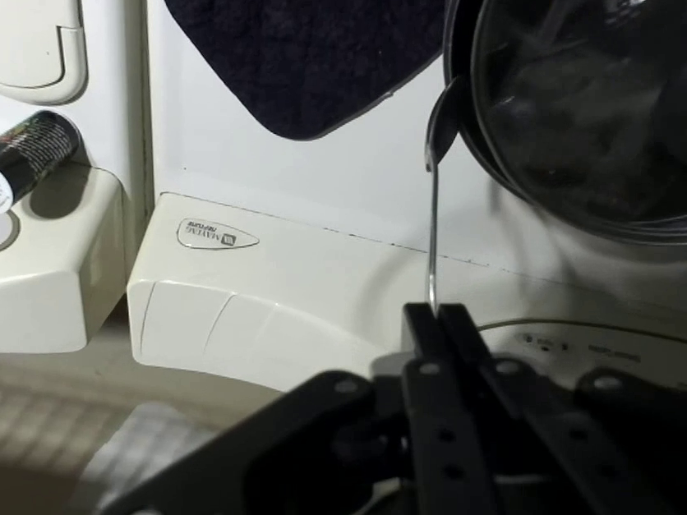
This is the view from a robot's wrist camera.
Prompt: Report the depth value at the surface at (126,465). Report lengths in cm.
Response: roughly 70.5 cm

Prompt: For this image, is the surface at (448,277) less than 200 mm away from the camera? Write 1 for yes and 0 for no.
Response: 0

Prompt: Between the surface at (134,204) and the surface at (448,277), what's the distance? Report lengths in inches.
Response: roughly 10.5 in

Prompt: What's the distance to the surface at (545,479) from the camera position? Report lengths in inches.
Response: roughly 3.7 in

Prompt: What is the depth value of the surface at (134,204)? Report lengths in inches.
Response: roughly 19.8 in

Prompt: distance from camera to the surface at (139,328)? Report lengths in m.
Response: roughly 0.487 m

